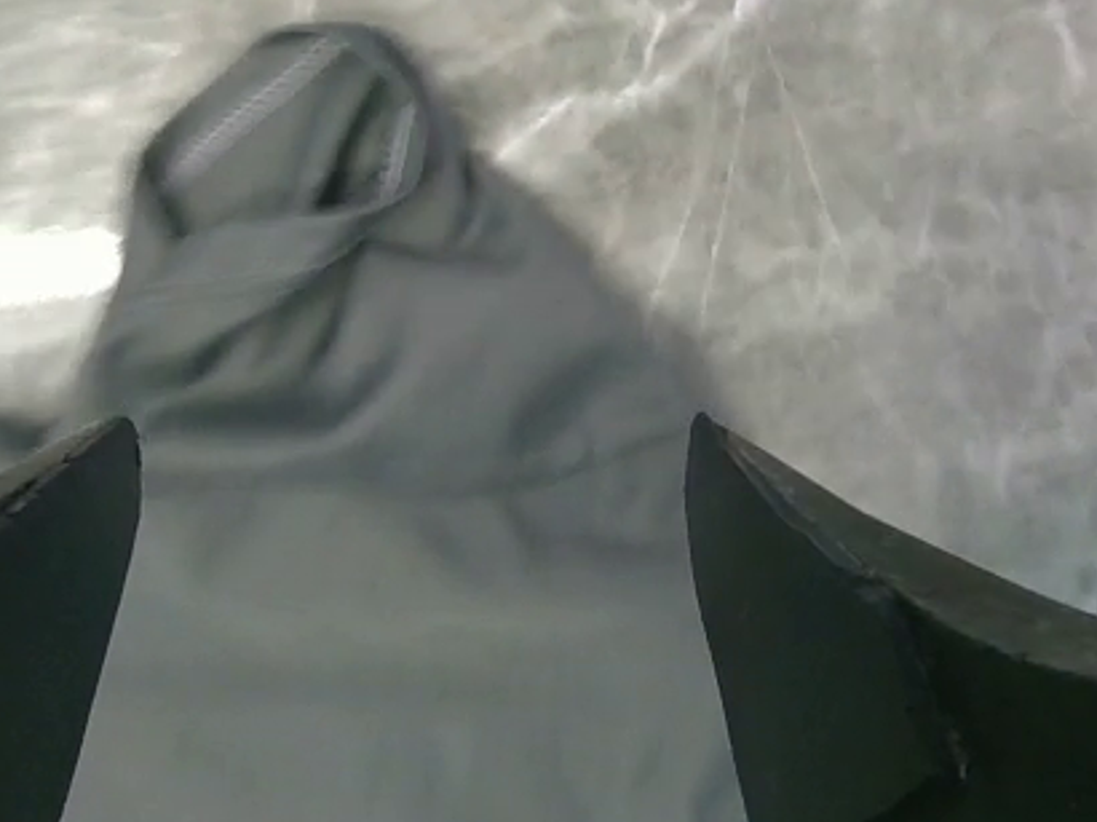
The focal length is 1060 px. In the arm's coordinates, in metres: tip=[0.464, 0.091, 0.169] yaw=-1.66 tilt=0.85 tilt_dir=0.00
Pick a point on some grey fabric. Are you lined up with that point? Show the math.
Grey fabric: pixel (408, 729)
Where the gripper would land if it went straight down: (489, 366)
Error right in the image ≈ -0.024 m
Error up in the image ≈ -0.107 m
Image right, in the arm's axes = (cos(yaw), sin(yaw)) = (cos(-1.66), sin(-1.66)) = (-0.089, -0.996)
Image up, in the arm's axes = (-sin(yaw), cos(yaw)) = (0.996, -0.089)
Move = error right · image right + error up · image up = -0.024 · (-0.089, -0.996) + (-0.107) · (0.996, -0.089) = (-0.104, 0.033) m
Goal = tip + move = (0.464, 0.091) + (-0.104, 0.033) = (0.360, 0.124) m
Length of the move = √((-0.104)² + 0.033²) = 0.109 m
Lined up (within 0.02 m)? 0.109 ≥ 0.02, so no
